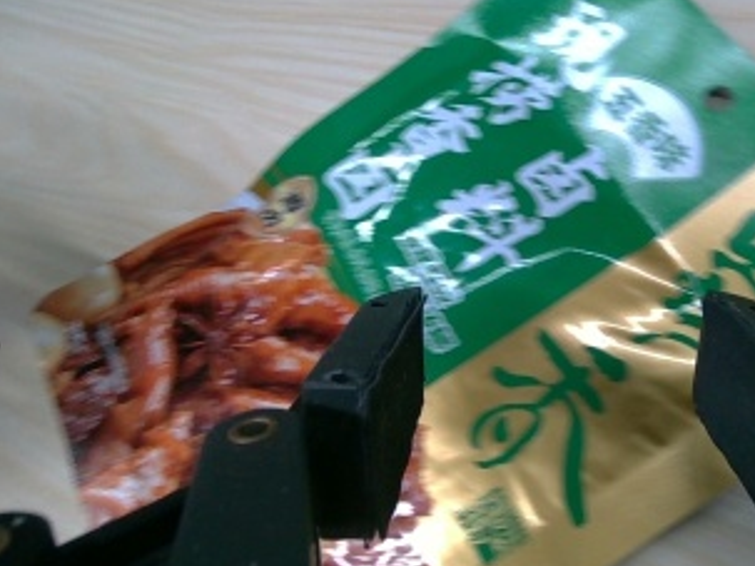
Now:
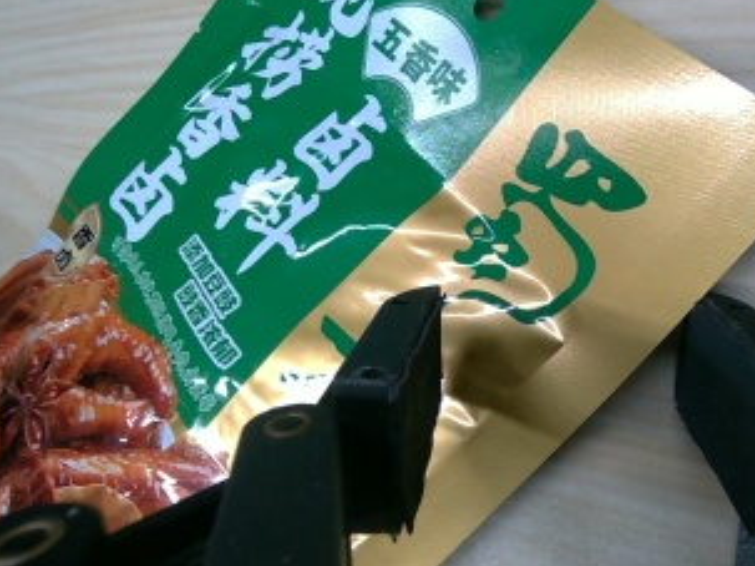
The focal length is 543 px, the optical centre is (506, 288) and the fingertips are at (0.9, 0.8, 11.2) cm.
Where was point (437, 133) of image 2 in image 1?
[655, 193]
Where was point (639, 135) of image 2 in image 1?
out of view
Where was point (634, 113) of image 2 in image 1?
out of view
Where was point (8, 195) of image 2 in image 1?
[210, 151]
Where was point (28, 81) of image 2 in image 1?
[243, 56]
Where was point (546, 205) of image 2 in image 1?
[751, 276]
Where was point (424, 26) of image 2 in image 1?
[655, 100]
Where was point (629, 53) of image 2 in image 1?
out of view
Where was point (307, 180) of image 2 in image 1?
[529, 204]
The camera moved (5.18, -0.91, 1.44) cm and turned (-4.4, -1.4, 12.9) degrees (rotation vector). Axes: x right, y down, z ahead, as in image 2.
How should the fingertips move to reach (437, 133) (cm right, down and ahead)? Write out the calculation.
Match in image 1: (655, 193)
Lens distortion: small
Corrected for the turn = (655, 193) rotated by (4.4, 1.4, -12.9) degrees = (642, 115)
Shift in x = 642 - 437 = 205 px
Pixels from centre = 642 - 506 = 136 px
Depth = (focal length * move right - pixels from centre * move ahead) / shift = (543 * 5.18 - 136 * 1.44) / 205 = (2812.74 - 195.84) / 205 = 2616.9 / 205 = 12.8 cm
Right of the camera = (x - centre x) * depth / focal length = (437 - 506) * 12.8 / 543 = -1.6 cm
Down from the camera = (y - centre y) * depth / focal length = (133 - 288) * 12.8 / 543 = -3.7 cm
From the fingertips = (right, down, depth) - fingertips = (-1.6, -3.7, 12.8) - (0.9, 0.8, 11.2) = (-2.5, -4.5, 1.6) cm
Would the fingertips close on that exact spot? no
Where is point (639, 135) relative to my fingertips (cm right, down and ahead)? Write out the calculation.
Match in image 1: out of view, so can't triangulate
Estimated depth: about 11.4 cm
Right of the camera = (x - centre x) * depth / focal length = (639 - 506) * 11.4 / 543 = 2.8 cm
Down from the camera = (y - centre y) * depth / focal length = (135 - 288) * 11.4 / 543 = -3.2 cm
From the fingertips = (right, down, depth) - fingertips = (2.8, -3.2, 11.4) - (0.9, 0.8, 11.2) = (1.9, -4.0, 0.2) cm
Would the fingertips close on that exact spot? no
